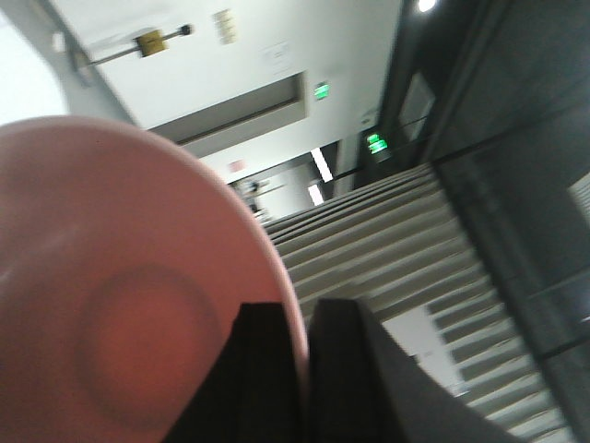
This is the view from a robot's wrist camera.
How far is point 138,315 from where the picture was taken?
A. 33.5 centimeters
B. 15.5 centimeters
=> B
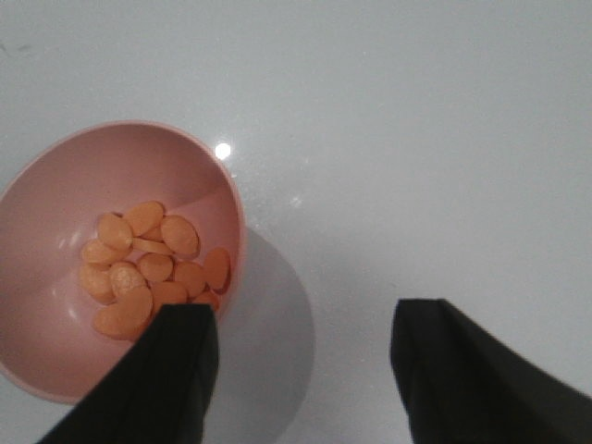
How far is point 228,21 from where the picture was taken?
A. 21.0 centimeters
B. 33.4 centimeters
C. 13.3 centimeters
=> B
